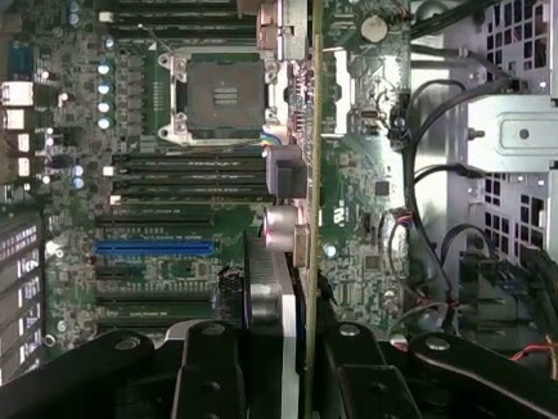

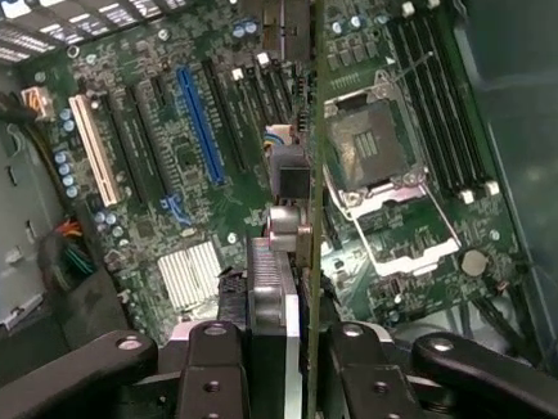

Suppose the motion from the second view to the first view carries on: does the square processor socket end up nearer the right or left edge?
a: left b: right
a
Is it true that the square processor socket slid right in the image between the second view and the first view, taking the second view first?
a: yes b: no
b
